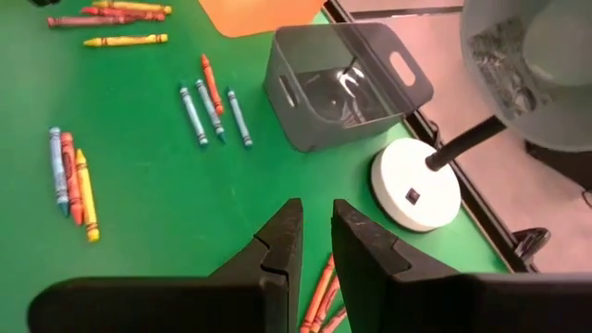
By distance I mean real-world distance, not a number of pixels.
Estimate the distance that separates pixel (424, 177) and pixel (75, 151).
39.7cm
I'm trying to figure out if pixel (453, 129) or pixel (454, 167) is closer to the camera. Which?
pixel (454, 167)
Roughly how far is pixel (454, 167) from pixel (453, 129) in the actual scene?
168.0cm
Identify whichever of pixel (38, 95) and pixel (424, 177) lies farther from the camera.
pixel (424, 177)
How far does the camera sit from pixel (502, 175)?
187.6cm
